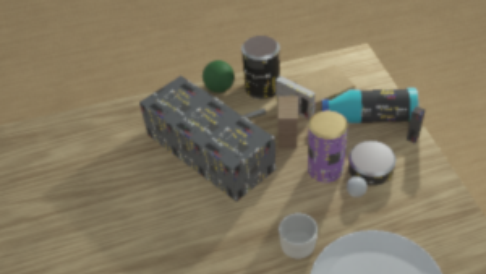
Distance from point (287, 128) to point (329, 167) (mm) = 115
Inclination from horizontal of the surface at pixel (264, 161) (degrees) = 90
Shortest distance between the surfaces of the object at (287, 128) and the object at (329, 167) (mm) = 42
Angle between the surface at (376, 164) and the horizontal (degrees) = 2
